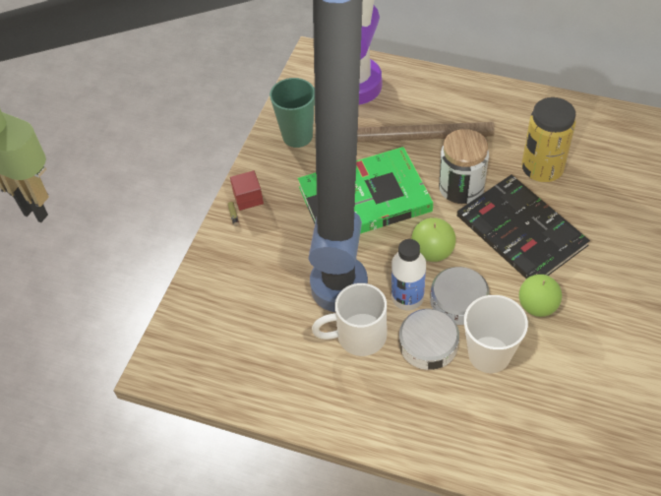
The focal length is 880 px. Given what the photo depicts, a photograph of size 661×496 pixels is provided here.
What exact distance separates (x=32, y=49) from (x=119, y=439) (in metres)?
1.23

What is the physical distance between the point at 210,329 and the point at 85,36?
499 millimetres

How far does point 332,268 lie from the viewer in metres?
1.22

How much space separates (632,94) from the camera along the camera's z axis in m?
1.69

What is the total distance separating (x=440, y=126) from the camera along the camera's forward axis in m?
1.48

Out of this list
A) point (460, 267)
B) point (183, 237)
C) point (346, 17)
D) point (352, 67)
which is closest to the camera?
point (346, 17)

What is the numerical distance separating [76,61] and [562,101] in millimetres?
1851

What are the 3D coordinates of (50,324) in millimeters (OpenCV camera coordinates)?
(-692, 189, 2199)

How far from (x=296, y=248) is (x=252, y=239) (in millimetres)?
73

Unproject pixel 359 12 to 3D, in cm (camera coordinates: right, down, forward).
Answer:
(2.9, -23.7, 88.2)

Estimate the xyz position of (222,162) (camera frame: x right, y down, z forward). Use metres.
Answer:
(-0.302, -0.239, 2.479)

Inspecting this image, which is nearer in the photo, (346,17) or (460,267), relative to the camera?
(346,17)

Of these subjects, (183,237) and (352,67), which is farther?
(183,237)

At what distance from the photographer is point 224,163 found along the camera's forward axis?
97.52 inches

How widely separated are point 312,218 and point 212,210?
163mm

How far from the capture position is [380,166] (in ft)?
4.70

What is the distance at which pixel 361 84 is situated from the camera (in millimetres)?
1529

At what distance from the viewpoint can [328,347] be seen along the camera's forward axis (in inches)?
49.96

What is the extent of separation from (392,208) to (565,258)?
0.28 meters

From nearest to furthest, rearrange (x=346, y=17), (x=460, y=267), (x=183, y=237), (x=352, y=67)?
(x=346, y=17) < (x=352, y=67) < (x=460, y=267) < (x=183, y=237)

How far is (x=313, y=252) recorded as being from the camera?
3.913 ft

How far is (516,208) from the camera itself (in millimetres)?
1381
